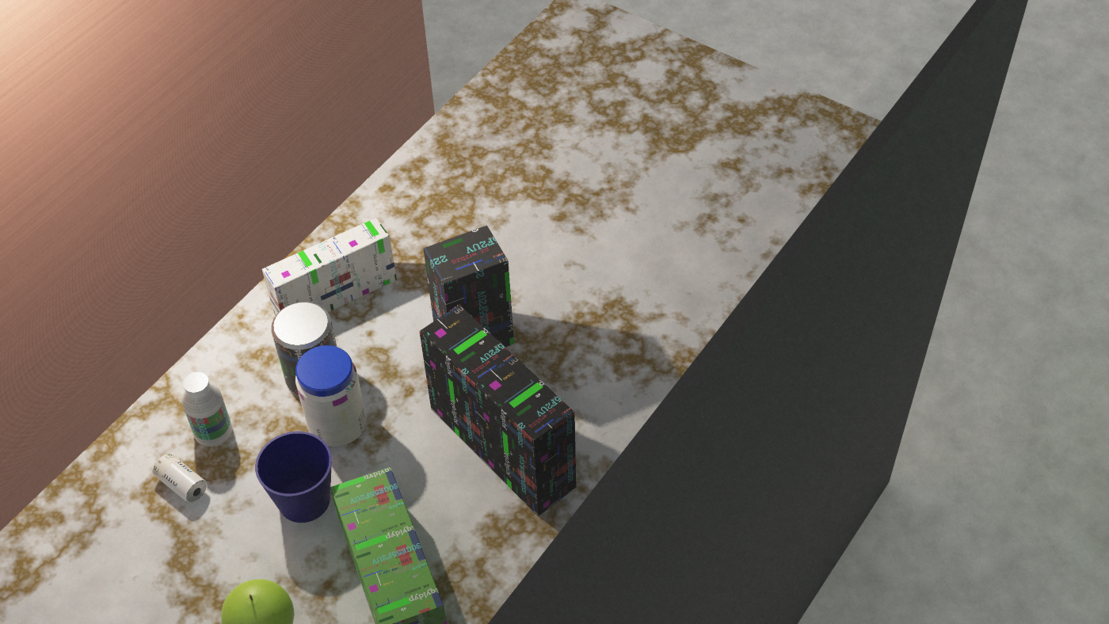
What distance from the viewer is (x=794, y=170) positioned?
2.133 m

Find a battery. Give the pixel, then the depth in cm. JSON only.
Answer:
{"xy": [180, 477], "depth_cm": 179.6}

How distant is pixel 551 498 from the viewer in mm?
1783

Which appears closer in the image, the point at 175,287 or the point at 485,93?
the point at 485,93

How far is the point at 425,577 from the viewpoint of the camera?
5.464ft

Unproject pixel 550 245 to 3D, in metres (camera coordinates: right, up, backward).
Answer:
(-0.005, 0.092, -2.056)

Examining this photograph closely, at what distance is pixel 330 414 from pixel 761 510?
0.571 meters

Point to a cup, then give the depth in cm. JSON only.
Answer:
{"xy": [296, 473], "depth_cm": 181.6}

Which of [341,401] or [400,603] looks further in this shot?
[341,401]

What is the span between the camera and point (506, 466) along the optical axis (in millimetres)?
1779

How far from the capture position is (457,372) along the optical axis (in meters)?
1.736

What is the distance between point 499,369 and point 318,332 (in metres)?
0.253

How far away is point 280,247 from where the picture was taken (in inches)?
103.99

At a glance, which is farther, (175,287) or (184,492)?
(175,287)

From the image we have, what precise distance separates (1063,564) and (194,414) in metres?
1.663

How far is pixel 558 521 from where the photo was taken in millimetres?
1784

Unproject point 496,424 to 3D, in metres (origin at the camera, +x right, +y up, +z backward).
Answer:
(-0.067, -0.130, -1.727)

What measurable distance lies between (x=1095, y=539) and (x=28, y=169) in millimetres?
1945

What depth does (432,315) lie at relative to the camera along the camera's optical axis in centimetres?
193.7
